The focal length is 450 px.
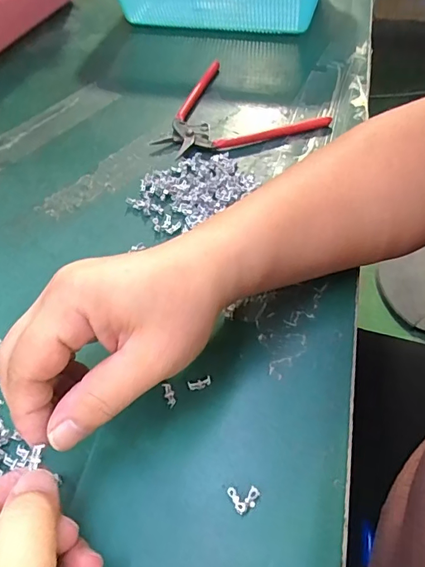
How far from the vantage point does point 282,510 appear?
0.21m

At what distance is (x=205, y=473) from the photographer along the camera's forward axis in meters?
0.23

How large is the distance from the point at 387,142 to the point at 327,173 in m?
0.05

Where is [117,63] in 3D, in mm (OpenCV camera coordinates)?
(-102, -238, 474)

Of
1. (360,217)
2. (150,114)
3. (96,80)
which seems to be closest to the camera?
(360,217)

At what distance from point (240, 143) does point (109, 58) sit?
21.7cm

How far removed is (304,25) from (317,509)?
0.45 metres

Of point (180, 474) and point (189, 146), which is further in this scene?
point (189, 146)

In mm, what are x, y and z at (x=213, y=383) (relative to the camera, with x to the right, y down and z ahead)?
(1, 56, 253)

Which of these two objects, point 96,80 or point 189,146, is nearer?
point 189,146

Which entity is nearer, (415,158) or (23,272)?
(415,158)

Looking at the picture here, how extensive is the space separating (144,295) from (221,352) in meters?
0.09

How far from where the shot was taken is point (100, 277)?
0.19 metres

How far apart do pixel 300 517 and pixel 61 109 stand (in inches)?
15.41

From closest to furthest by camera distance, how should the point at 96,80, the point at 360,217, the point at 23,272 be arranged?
the point at 360,217 → the point at 23,272 → the point at 96,80

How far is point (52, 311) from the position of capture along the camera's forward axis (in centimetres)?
18.2

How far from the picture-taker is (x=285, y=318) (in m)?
0.28

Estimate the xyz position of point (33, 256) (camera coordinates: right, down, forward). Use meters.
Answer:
(-0.129, -0.019, 0.322)

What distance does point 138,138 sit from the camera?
386mm

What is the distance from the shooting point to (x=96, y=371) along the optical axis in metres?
0.19

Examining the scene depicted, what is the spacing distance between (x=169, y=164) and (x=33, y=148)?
0.13 m

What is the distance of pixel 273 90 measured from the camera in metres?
0.43

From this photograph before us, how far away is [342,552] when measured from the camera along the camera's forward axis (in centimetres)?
20.4
